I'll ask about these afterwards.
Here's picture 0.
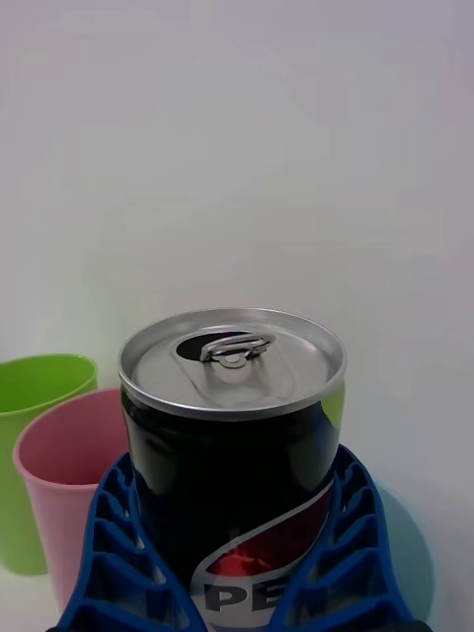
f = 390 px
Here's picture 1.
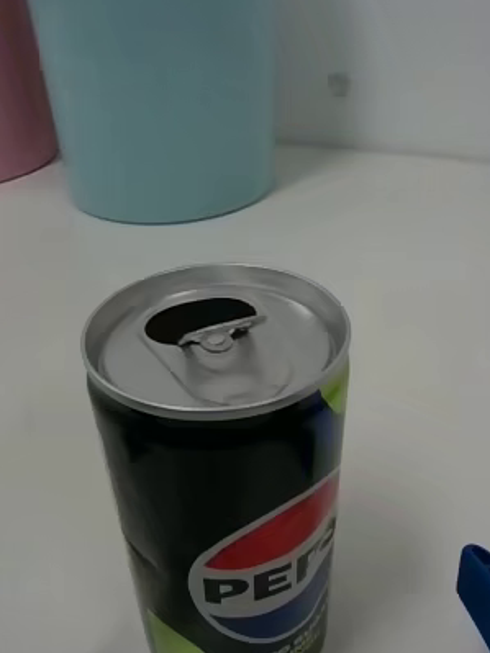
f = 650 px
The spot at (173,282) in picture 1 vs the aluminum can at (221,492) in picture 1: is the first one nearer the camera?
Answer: Nope.
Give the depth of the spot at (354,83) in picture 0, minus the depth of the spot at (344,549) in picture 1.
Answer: 6.1cm.
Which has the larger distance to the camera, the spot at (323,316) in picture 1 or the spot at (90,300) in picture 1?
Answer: The spot at (90,300) in picture 1.
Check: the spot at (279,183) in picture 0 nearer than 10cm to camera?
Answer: Nope.
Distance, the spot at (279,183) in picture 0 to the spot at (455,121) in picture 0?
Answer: 12.7cm.
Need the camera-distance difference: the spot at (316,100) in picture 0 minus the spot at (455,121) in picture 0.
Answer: 4.8cm.
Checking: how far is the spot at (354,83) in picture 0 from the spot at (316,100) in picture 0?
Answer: 2.9cm.
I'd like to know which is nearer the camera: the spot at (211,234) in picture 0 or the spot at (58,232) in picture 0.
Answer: The spot at (211,234) in picture 0.
